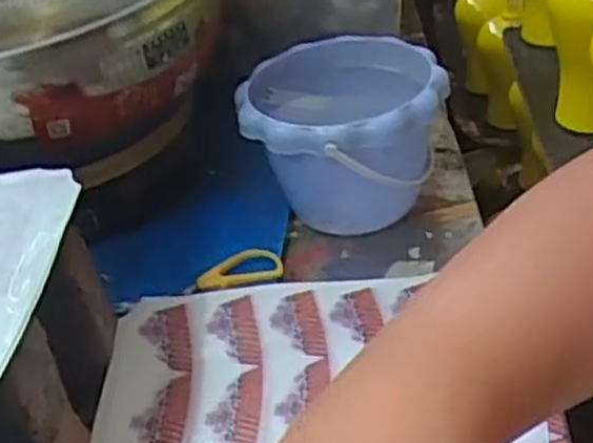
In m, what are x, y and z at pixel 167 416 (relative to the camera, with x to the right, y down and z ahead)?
(-0.082, 0.125, 0.523)

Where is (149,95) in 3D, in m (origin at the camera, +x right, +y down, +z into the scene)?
(-0.104, -0.090, 0.589)

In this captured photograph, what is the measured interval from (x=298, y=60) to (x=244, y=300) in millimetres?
215

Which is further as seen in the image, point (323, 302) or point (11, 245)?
point (323, 302)

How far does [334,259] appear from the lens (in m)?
0.626

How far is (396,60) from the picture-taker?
2.173 feet

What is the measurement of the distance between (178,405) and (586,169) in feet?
1.014

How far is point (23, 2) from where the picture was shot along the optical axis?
0.746 metres

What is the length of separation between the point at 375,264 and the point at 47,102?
0.257 m

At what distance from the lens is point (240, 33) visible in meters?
0.846

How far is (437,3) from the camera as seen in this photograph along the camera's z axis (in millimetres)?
2074

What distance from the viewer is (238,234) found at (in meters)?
0.699

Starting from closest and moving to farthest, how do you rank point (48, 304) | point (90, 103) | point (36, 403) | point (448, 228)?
1. point (36, 403)
2. point (48, 304)
3. point (90, 103)
4. point (448, 228)

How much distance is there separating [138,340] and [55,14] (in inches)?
12.24

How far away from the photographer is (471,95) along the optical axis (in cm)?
160.6

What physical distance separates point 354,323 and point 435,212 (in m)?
0.145

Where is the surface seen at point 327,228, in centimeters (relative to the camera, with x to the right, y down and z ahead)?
(2.5, 0.6, 65.4)

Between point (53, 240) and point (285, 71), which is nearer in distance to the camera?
point (53, 240)

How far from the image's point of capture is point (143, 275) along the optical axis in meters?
0.674

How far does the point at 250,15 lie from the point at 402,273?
36.0cm

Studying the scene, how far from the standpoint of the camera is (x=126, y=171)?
25.40 inches

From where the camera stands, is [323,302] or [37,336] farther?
[323,302]

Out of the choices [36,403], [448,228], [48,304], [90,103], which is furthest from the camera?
[448,228]
